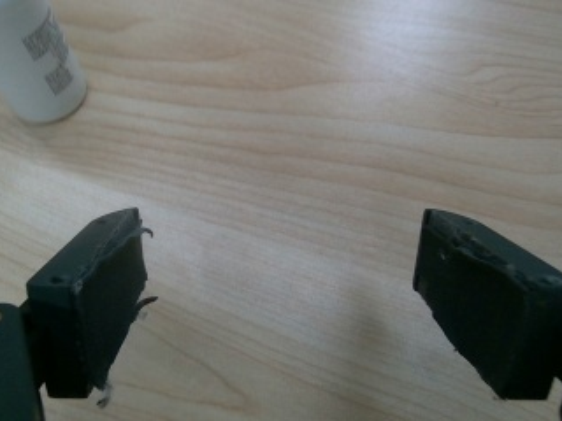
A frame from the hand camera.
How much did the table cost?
Can't tell from the photo.
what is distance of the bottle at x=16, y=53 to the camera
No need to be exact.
From the lens, the bottle at x=16, y=53 is about 11 centimetres away.
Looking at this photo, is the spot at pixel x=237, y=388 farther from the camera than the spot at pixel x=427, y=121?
Nope
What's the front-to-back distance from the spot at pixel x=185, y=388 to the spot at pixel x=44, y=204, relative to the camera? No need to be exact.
Relative to the camera, the spot at pixel x=44, y=204 is deeper than the spot at pixel x=185, y=388 by 2 centimetres.
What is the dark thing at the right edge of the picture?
It is one of the gripper's fingers, with a worn, frayed dark pad.
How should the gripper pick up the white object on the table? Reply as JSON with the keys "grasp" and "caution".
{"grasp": "close the jaws around its sides", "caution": "squeeze gently and keep it upright in case it is open or has something inside"}
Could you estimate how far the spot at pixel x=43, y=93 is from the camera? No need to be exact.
Seen from the camera, the spot at pixel x=43, y=93 lies at a depth of 13 centimetres.
